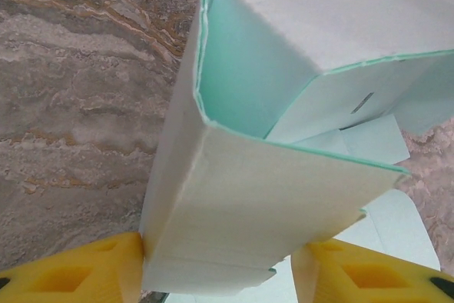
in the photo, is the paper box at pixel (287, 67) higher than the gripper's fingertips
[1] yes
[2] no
[1]

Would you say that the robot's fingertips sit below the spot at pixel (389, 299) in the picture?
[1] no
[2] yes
[1]

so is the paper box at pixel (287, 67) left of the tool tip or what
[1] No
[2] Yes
[1]

